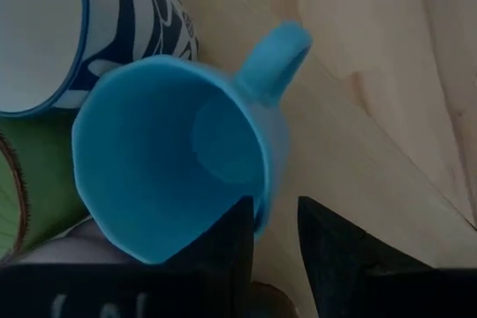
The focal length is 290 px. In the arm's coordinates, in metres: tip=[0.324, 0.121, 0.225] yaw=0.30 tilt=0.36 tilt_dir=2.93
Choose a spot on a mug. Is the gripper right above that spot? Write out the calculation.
Mug: at (49, 43)
Where the gripper would land: (312, 168)
Offset right in the image ≈ -0.074 m
Offset up in the image ≈ 0.062 m
Image right, in the arm's axes = (cos(yaw), sin(yaw)) = (cos(0.30), sin(0.30)) = (0.955, 0.296)
Image up, in the arm's axes = (-sin(yaw), cos(yaw)) = (-0.296, 0.955)
Move = offset right × image right + offset up × image up = -0.074 × (0.955, 0.296) + 0.062 × (-0.296, 0.955) = (-0.089, 0.037) m
New position = tip + move = (0.324, 0.121) + (-0.089, 0.037) = (0.235, 0.158) m
Length of the move = √((-0.089)² + 0.037²) = 0.096 m
Lined up (within 0.02 m)? 0.096 ≥ 0.02, so no
